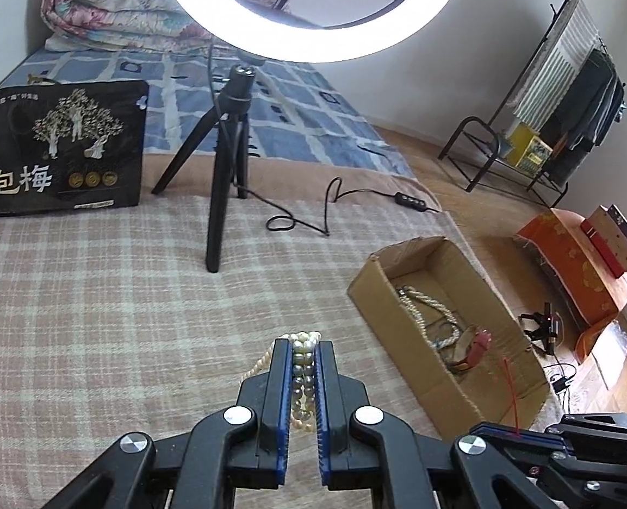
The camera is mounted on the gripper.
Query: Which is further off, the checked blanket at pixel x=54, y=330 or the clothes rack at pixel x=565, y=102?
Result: clothes rack
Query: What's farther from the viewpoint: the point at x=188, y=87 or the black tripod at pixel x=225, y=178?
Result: point at x=188, y=87
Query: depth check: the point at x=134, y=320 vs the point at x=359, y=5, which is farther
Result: point at x=359, y=5
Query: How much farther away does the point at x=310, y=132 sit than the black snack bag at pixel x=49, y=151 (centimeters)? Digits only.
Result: 44.8
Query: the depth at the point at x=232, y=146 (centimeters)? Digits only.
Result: 29.7
